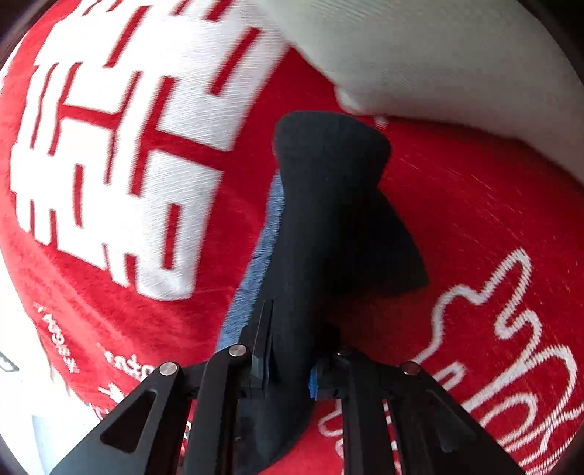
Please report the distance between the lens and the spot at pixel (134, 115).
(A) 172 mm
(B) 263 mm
A
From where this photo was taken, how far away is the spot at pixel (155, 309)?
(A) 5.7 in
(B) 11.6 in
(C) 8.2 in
B
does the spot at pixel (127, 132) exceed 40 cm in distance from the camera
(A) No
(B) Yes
A
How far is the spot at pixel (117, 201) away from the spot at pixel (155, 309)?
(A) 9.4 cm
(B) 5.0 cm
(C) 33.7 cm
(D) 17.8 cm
D
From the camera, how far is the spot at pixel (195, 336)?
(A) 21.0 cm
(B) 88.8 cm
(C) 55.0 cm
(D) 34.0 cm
D
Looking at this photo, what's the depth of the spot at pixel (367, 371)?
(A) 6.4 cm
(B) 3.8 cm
A
